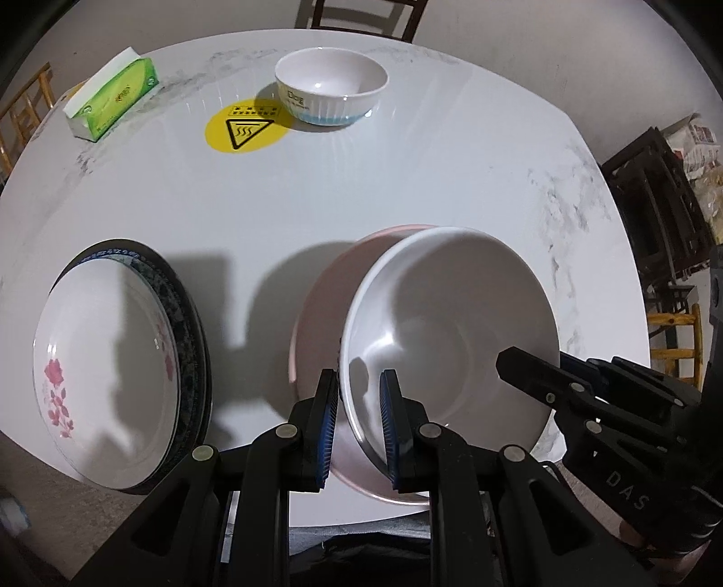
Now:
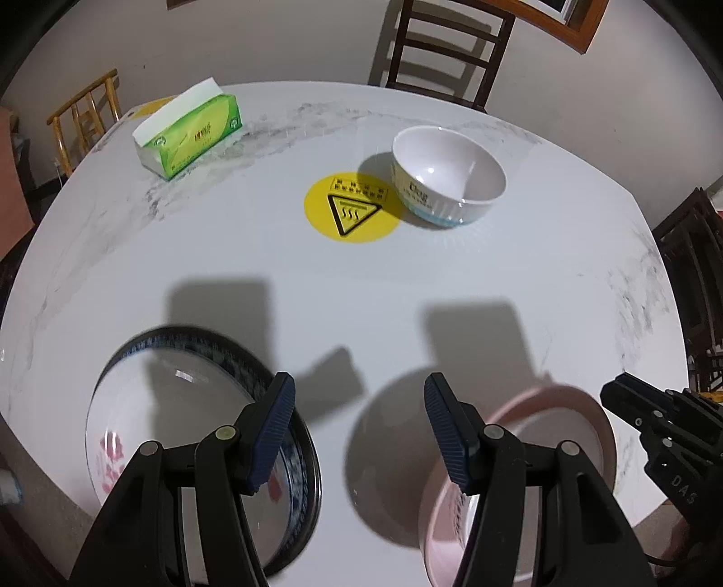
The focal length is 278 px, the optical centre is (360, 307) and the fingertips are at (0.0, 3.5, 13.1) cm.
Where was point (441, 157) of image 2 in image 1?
[329, 72]
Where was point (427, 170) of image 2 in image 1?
[315, 84]
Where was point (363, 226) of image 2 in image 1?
[254, 138]
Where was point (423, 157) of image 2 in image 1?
[311, 74]
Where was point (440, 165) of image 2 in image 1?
[329, 79]
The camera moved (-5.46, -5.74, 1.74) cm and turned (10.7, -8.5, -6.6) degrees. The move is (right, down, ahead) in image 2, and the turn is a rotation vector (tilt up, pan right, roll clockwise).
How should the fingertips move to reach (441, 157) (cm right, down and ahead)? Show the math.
Same point in image 1: (329, 72)
Lens distortion: too large to triangulate
Depth ~ 26.1 cm
Right of the camera ~ 8.8 cm
Down from the camera ~ -16.2 cm
Offset = (right, down, depth) - fingertips = (8.8, -16.2, 26.1) - (0.0, 3.5, 13.1) = (8.8, -19.7, 13.0) cm
Is that point where the fingertips would close? no
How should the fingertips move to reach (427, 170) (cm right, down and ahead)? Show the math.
Same point in image 1: (315, 84)
Lens distortion: too large to triangulate
Depth ~ 27.7 cm
Right of the camera ~ 7.5 cm
Down from the camera ~ -15.3 cm
Offset = (right, down, depth) - fingertips = (7.5, -15.3, 27.7) - (0.0, 3.5, 13.1) = (7.5, -18.8, 14.6) cm
Is that point where the fingertips would close? no
